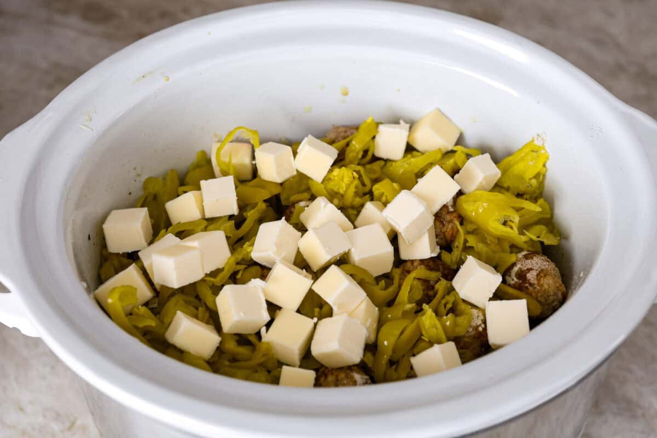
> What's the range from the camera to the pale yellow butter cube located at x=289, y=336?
51.3cm.
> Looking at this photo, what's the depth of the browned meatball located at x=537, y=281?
53.5cm.
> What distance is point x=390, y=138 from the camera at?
59.9cm.
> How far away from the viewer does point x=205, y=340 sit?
50.7cm.
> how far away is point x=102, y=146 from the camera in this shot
55.8cm.
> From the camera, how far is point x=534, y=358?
44.3cm.
